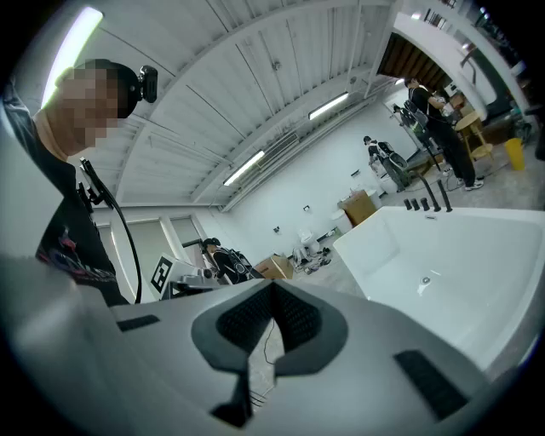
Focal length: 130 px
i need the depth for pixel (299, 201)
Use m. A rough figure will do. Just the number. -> 3.6
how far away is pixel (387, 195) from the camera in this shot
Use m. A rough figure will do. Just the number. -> 2.7
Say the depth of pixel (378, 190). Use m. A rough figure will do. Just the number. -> 2.9
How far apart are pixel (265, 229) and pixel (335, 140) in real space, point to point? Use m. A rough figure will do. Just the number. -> 3.4
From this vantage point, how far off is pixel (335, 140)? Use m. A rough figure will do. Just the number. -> 3.2
